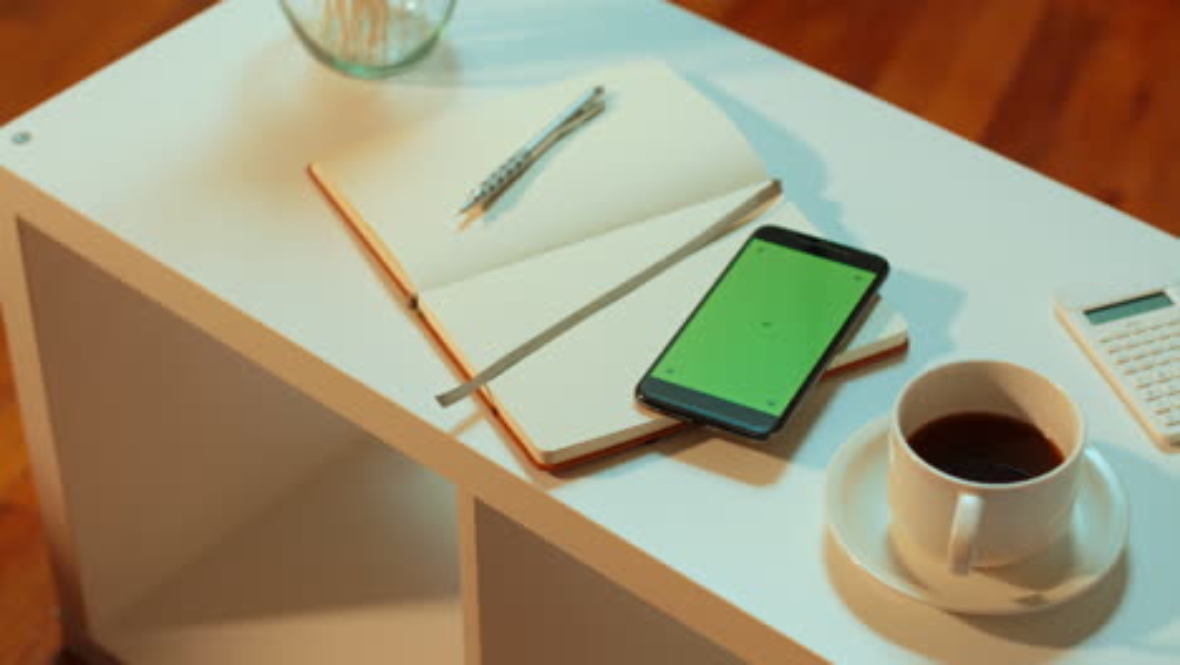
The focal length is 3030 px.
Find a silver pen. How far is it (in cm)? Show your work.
Location: (535, 149)
Edge pixels: (460, 215), (603, 89)
Apparent size = sqrt((603 - 460)**2 + (215 - 89)**2) = 191 px
Physical size ~ 11.3 cm
Depth = focal length * physical size / apparent size = 3030 * 11.3 / 191 = 179.3 cm
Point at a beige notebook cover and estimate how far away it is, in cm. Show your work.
Location: (563, 245)
Edge pixels: (346, 220), (901, 321)
Apparent size = sqrt((901 - 346)**2 + (321 - 220)**2) = 564 px
Physical size ~ 32.4 cm
Depth = focal length * physical size / apparent size = 3030 * 32.4 / 564 = 174.1 cm
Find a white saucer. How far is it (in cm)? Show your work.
Location: (979, 585)
Edge pixels: (828, 515), (1115, 560)
Apparent size = sqrt((1115 - 828)**2 + (560 - 515)**2) = 291 px
Physical size ~ 15.0 cm
Depth = focal length * physical size / apparent size = 3030 * 15.0 / 291 = 156.2 cm
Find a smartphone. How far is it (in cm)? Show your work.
Location: (762, 333)
Edge pixels: (669, 414), (861, 250)
Apparent size = sqrt((861 - 669)**2 + (414 - 250)**2) = 253 px
Physical size ~ 13.8 cm
Depth = focal length * physical size / apparent size = 3030 * 13.8 / 253 = 165.3 cm
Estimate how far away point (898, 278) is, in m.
1.727
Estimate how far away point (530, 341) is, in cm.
166.8
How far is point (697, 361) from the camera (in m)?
1.644
